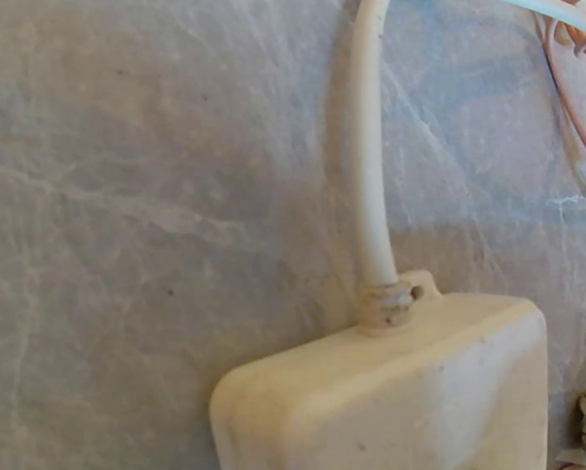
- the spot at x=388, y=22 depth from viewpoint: 136 millimeters
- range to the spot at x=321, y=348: 105 millimeters
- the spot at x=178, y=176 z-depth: 101 millimeters
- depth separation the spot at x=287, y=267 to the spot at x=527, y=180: 60 millimeters
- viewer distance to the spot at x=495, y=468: 110 millimeters
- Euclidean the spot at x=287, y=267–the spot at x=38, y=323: 52 millimeters
